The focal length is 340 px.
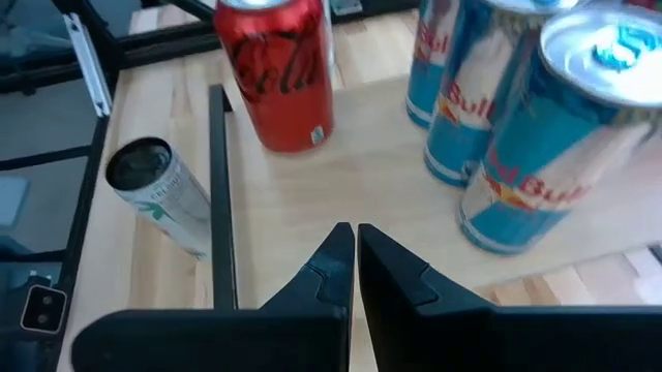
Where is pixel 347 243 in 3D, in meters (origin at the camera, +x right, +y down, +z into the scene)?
(0.005, 0.016, 0.088)

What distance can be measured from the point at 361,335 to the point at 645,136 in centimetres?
28.4

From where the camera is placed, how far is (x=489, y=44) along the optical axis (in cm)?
15.0

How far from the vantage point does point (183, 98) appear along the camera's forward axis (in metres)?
0.538

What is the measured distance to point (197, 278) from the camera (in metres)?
0.376

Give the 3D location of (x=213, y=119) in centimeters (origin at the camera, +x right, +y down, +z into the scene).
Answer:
(-8.9, -4.9, 25.9)

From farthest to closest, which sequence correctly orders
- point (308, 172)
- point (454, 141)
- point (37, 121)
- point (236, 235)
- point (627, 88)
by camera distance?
point (37, 121)
point (308, 172)
point (236, 235)
point (454, 141)
point (627, 88)

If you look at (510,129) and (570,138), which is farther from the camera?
(510,129)

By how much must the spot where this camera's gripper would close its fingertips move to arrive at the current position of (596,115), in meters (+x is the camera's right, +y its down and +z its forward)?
(0.080, -0.041, 0.003)

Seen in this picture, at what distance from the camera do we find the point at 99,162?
480 mm

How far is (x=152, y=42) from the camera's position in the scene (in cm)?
60.5

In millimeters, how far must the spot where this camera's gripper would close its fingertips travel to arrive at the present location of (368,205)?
136

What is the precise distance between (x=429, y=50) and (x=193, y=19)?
1.961 feet

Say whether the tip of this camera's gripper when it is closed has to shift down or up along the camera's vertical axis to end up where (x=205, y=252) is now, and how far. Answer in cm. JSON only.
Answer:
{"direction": "down", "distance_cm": 5.8}

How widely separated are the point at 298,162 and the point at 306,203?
37 mm

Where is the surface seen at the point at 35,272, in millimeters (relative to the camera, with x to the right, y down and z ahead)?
(-313, 96, 353)

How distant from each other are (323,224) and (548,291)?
26.2 centimetres

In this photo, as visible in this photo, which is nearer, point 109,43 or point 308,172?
point 308,172

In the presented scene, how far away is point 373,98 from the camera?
29.8 cm

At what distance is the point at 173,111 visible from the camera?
52.5 centimetres

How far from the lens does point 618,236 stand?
215 mm

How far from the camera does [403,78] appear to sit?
309 millimetres

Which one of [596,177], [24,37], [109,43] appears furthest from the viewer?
[24,37]

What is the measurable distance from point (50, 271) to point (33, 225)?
1327 mm

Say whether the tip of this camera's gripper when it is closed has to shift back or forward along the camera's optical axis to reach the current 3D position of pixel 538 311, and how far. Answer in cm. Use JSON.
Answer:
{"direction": "back", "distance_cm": 7.5}

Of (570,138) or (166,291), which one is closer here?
(570,138)

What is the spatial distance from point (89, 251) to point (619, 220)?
0.522 metres
